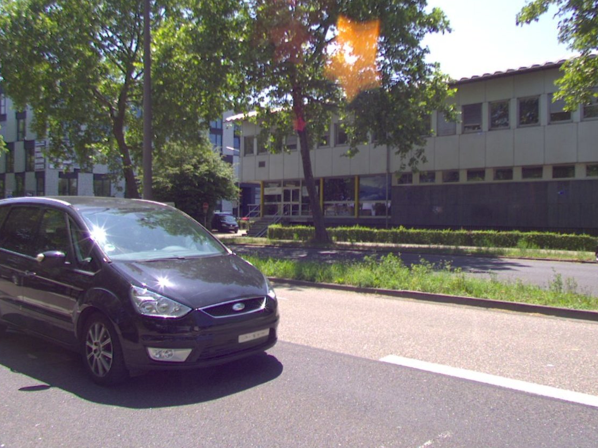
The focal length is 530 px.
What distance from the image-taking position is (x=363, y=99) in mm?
20163

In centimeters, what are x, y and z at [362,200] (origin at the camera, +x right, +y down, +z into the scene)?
(412, -151, 3455)

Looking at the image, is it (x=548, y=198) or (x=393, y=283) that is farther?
(x=548, y=198)

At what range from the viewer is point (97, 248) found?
22.2 ft

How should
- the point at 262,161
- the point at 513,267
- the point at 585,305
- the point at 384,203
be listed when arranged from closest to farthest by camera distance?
the point at 585,305 → the point at 513,267 → the point at 384,203 → the point at 262,161

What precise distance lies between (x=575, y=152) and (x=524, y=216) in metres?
3.94

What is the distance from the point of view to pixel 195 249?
630 cm

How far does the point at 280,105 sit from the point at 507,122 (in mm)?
13791

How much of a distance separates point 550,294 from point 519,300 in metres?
0.75

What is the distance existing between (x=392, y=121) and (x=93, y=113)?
26.0 metres

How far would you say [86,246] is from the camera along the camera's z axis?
22.2ft

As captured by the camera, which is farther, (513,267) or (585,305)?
(513,267)

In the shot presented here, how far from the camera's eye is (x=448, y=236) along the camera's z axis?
24.7 m

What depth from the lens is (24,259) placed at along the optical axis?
553 cm

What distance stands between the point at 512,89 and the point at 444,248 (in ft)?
37.8

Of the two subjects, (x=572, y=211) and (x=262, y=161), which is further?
(x=262, y=161)

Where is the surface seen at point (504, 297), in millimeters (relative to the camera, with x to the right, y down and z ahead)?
(3236, 1124, 8430)

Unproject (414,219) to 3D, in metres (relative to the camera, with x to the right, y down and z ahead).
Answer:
(6.85, -0.24, 31.47)

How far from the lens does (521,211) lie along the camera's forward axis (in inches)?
1079

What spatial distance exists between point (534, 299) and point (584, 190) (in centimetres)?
2003

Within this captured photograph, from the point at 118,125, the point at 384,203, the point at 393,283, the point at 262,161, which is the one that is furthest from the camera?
the point at 262,161

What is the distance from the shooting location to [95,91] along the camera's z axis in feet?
101

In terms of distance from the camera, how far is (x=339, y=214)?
118 ft
